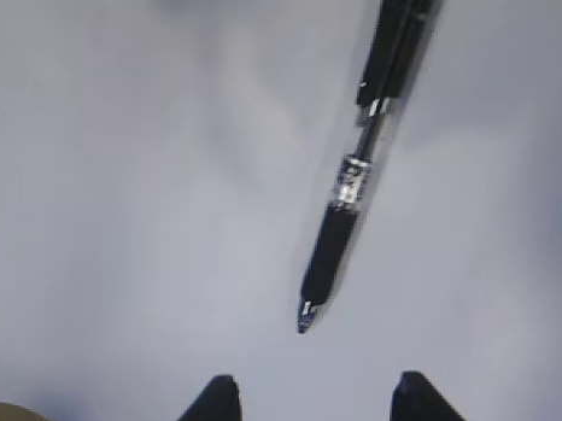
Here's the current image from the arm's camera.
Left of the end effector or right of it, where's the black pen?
Right
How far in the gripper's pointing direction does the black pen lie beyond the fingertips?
10.4 cm
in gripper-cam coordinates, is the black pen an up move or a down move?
Up
